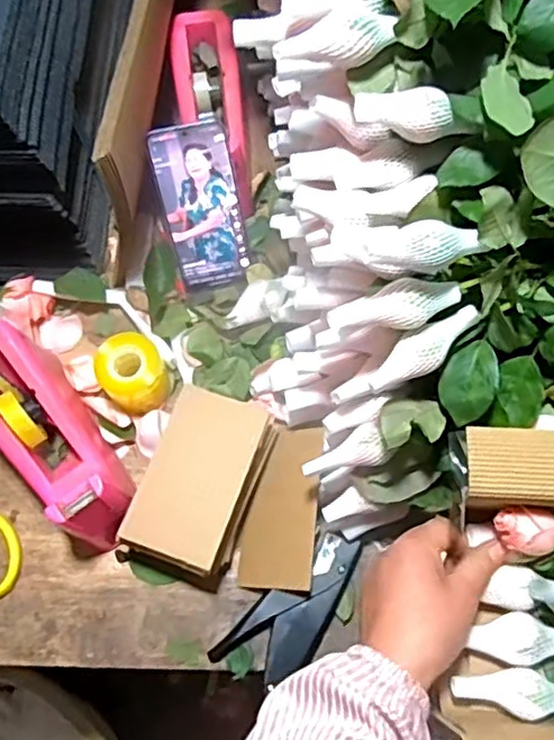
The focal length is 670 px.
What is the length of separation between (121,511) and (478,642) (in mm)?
292

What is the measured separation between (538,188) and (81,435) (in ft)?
1.319

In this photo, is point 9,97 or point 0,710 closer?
point 9,97

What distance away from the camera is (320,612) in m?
0.564

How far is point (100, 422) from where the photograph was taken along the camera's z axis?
62.3 centimetres

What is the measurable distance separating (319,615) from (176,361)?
0.868ft

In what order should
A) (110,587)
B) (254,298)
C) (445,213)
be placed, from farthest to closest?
1. (254,298)
2. (110,587)
3. (445,213)

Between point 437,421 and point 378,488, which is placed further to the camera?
point 378,488

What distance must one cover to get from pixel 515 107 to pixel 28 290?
464 mm

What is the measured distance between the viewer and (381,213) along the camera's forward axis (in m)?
0.450

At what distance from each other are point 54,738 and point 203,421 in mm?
864

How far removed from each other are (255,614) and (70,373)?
281 millimetres

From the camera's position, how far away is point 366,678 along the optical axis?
0.393 m

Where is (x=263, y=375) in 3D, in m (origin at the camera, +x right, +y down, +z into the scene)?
(-0.013, 0.005, 0.622)

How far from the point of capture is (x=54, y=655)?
1.875 feet

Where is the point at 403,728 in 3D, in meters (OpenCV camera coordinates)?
(0.071, 0.199, 0.374)

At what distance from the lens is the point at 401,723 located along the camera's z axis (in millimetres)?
375

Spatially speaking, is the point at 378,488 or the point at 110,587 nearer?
the point at 378,488

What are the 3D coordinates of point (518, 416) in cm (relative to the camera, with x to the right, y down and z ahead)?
(17.6, 3.4, 48.5)

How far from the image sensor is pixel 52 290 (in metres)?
0.664

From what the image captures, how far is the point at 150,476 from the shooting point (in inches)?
22.26

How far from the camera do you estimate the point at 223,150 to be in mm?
615

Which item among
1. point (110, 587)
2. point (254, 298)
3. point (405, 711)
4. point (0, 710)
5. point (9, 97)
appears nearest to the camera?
point (405, 711)
